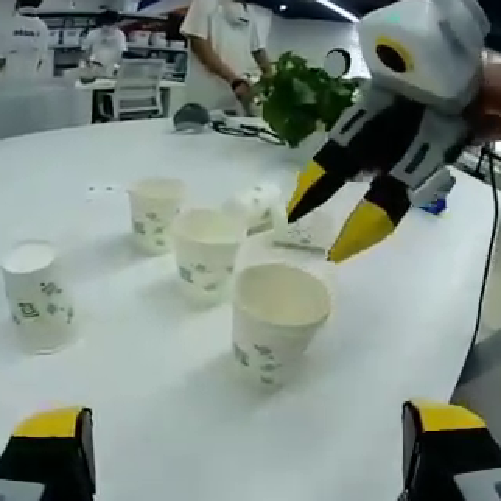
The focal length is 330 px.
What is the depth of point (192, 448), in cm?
21.4
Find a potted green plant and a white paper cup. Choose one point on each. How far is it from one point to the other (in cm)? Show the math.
Potted green plant: pixel (305, 100), depth ≈ 73.9 cm
White paper cup: pixel (280, 302), depth ≈ 23.9 cm
Offset across the image ≈ 43.8 cm
Depth offset = 73.9 − 23.9 = 50.0 cm
Distance = √(offset across the image² + depth offset²) = √(43.8² + 50.0²) = 66.5 cm
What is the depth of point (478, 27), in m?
0.12
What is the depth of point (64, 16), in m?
3.13
